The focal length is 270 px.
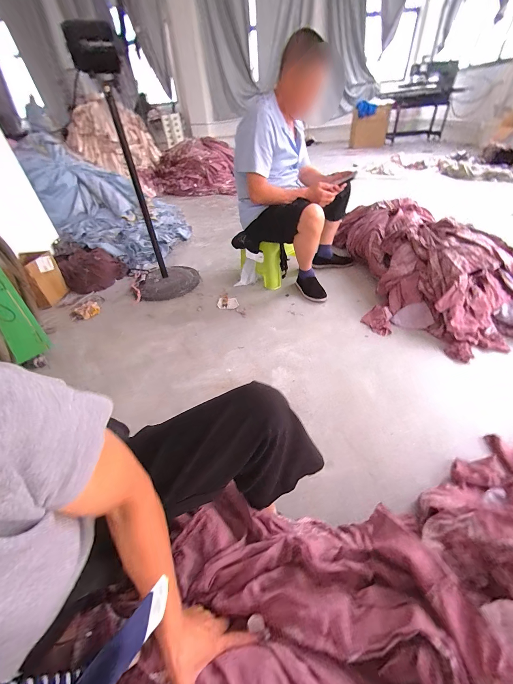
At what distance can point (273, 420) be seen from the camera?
1.268ft

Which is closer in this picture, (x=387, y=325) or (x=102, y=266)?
(x=387, y=325)

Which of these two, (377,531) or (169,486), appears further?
(377,531)

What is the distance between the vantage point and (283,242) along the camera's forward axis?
1.35 metres

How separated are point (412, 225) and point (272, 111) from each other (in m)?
0.85

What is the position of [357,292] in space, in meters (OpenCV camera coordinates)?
(0.528, -0.261, 1.399)

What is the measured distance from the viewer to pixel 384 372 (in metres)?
0.99

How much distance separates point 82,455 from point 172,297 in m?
1.40

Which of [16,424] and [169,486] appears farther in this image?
[169,486]

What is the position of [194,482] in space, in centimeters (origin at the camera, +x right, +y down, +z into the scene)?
(-9.4, 21.4, 40.7)

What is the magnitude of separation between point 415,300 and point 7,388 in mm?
1347

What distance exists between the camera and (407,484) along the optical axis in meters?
0.69

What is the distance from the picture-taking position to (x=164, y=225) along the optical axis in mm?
2127

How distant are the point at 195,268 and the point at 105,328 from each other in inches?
30.70

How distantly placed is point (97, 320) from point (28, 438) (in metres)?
1.44

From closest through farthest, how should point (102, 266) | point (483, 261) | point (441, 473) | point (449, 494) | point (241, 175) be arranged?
1. point (449, 494)
2. point (441, 473)
3. point (483, 261)
4. point (241, 175)
5. point (102, 266)

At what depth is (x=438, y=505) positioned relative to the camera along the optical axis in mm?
590

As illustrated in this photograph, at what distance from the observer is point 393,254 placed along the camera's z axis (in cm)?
136.6

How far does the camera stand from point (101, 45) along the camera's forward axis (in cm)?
95.4

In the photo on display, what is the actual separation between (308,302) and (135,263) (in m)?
1.20

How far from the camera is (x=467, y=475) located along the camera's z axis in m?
0.68

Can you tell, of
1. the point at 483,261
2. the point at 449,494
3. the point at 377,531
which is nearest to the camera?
the point at 377,531

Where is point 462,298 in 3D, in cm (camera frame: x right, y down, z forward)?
(82.4, -17.3, 106.6)
